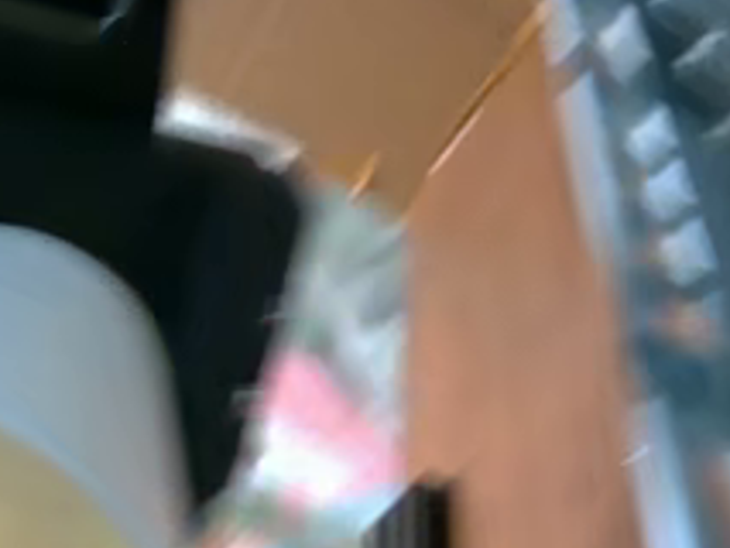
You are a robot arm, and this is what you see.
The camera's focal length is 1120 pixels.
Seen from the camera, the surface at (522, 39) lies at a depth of eighty-five centimetres.
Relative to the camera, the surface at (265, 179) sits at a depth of twenty-one centimetres.
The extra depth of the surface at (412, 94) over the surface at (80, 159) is sixty-nine centimetres.
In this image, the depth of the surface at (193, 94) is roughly ninety-one centimetres.
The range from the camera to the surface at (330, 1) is eighty-five centimetres.
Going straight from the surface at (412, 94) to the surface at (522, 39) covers ten centimetres.
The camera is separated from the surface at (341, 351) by one hundred centimetres.
